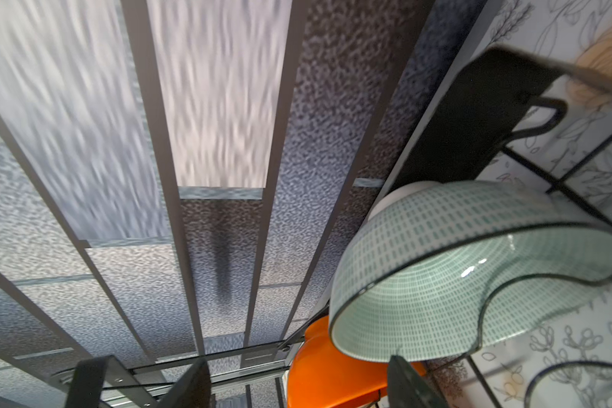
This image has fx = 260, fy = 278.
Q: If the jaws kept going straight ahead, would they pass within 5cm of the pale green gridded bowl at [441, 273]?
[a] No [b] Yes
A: [a]
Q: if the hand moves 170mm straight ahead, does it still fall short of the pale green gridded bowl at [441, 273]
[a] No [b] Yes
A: [a]
